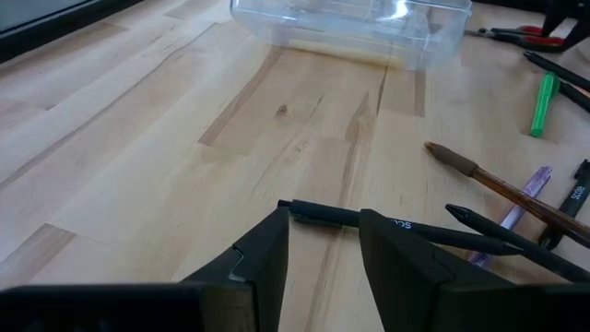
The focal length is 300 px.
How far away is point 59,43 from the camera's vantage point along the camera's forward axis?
12.99 inches

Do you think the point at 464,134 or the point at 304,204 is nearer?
the point at 304,204

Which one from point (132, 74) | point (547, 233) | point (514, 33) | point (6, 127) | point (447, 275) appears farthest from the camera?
point (514, 33)

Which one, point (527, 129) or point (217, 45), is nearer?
point (527, 129)

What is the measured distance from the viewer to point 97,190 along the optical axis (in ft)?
0.651

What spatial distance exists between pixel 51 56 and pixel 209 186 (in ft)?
0.839

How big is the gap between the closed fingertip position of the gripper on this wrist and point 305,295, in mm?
73

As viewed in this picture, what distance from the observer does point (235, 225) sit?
189mm

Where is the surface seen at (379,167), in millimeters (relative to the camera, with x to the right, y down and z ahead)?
(64, -1, 235)

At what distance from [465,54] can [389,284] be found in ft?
1.366

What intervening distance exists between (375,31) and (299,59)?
0.092 meters

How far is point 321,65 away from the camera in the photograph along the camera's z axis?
1.127 ft

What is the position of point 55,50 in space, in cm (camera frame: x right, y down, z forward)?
(-26.2, -12.9, 32.0)

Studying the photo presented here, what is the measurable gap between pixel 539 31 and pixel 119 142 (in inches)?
23.09

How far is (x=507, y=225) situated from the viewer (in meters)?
0.200

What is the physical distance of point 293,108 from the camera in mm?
281

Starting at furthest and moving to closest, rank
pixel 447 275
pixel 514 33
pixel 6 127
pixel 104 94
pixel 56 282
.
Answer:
pixel 514 33 > pixel 104 94 > pixel 6 127 > pixel 56 282 > pixel 447 275

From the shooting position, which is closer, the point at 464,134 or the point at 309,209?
the point at 309,209

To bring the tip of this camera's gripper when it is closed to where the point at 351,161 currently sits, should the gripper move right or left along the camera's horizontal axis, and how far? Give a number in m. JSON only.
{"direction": "right", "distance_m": 0.033}

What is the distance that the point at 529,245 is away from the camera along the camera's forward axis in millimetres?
177

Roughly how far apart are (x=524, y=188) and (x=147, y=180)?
28.3 cm

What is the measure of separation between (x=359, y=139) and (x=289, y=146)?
62 millimetres

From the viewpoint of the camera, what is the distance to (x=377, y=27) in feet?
1.121

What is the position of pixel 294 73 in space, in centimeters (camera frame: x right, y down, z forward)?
(-0.3, -10.4, 32.6)

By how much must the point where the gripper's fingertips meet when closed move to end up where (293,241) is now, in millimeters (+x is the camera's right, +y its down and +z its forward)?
(-13, 26, 75)

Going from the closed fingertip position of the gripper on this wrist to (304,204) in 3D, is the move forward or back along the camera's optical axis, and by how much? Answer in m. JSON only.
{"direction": "forward", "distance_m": 0.085}

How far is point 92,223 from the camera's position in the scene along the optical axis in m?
0.181
